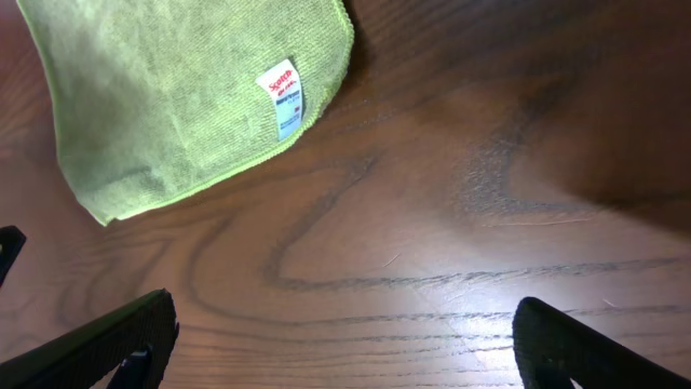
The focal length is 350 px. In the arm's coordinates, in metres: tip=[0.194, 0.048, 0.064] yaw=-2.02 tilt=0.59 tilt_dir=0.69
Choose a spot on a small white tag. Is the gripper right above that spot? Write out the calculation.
Small white tag: at (279, 81)
Spot straight below the gripper: (432, 240)
Error right in the picture ≈ -0.084 m
Error up in the picture ≈ 0.075 m
Picture right, in the arm's axes = (cos(yaw), sin(yaw)) = (cos(-2.02), sin(-2.02)) = (-0.434, -0.901)
Picture up, in the arm's axes = (-sin(yaw), cos(yaw)) = (0.901, -0.434)
Move = error right × picture right + error up × picture up = -0.084 × (-0.434, -0.901) + 0.075 × (0.901, -0.434) = (0.104, 0.043) m
New position = tip + move = (0.194, 0.048) + (0.104, 0.043) = (0.298, 0.091) m
Length of the move = √(0.104² + 0.043²) = 0.113 m
Lined up (within 0.02 m)? 0.113 ≥ 0.02, so no
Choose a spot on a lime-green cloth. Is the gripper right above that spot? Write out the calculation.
Lime-green cloth: at (154, 63)
Spot straight below the gripper: (432, 240)
Error right in the picture ≈ -0.200 m
Error up in the picture ≈ 0.095 m
Picture right, in the arm's axes = (cos(yaw), sin(yaw)) = (cos(-2.02), sin(-2.02)) = (-0.434, -0.901)
Picture up, in the arm's axes = (-sin(yaw), cos(yaw)) = (0.901, -0.434)
Move = error right × picture right + error up × picture up = -0.200 × (-0.434, -0.901) + 0.095 × (0.901, -0.434) = (0.172, 0.139) m
New position = tip + move = (0.194, 0.048) + (0.172, 0.139) = (0.366, 0.187) m
Length of the move = √(0.172² + 0.139²) = 0.221 m
Lined up (within 0.02 m)? 0.221 ≥ 0.02, so no
